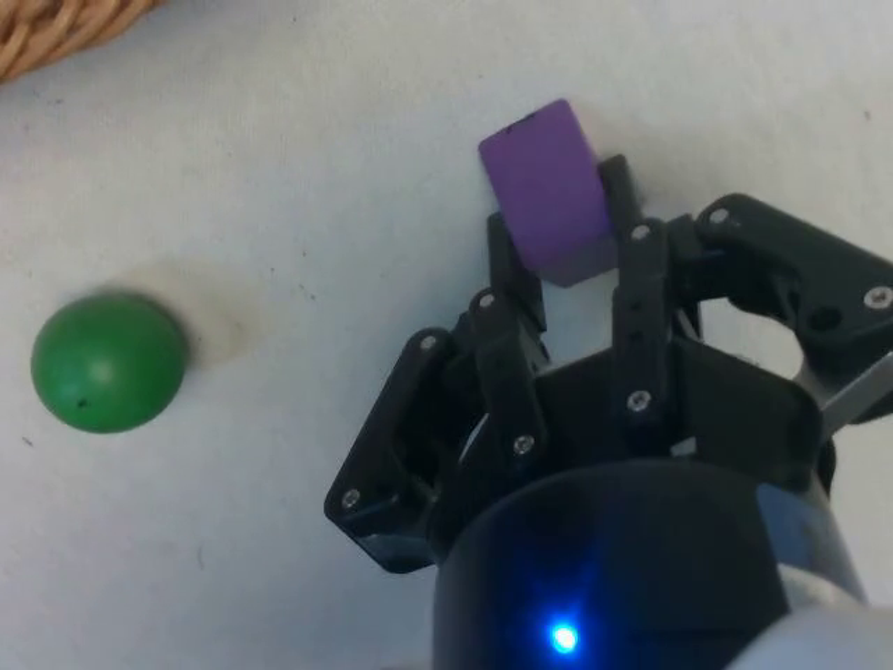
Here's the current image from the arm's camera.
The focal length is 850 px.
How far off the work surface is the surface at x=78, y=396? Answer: 0.042m
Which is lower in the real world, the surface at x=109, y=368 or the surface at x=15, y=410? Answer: the surface at x=15, y=410
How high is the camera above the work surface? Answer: 0.232m
